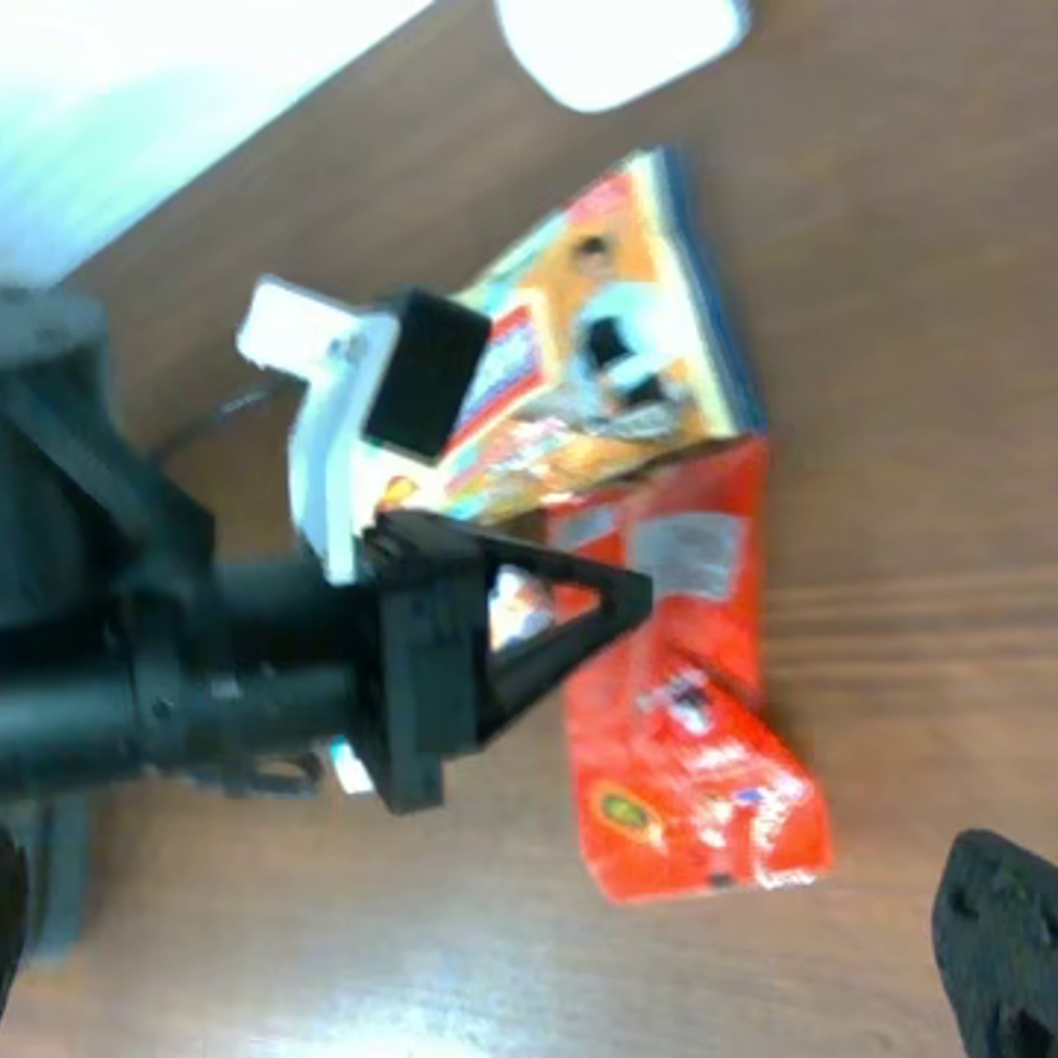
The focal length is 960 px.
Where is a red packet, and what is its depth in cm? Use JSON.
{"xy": [703, 821], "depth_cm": 33.3}
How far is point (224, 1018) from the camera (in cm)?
53.7
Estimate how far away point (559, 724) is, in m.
0.418
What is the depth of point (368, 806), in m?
0.488
